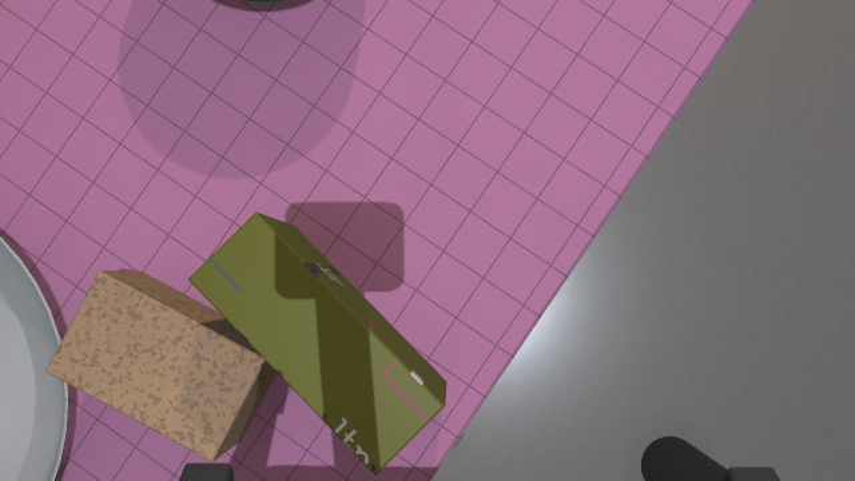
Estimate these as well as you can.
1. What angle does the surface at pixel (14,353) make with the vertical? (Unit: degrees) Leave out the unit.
90
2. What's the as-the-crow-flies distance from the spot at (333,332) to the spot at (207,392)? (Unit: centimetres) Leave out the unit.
7.2
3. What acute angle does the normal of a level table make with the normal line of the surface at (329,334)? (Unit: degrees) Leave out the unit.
0
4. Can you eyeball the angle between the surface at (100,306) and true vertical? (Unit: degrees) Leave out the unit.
90
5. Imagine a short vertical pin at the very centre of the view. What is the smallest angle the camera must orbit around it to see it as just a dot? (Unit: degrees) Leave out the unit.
4
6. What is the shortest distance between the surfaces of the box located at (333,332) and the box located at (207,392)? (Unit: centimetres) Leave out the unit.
0.6
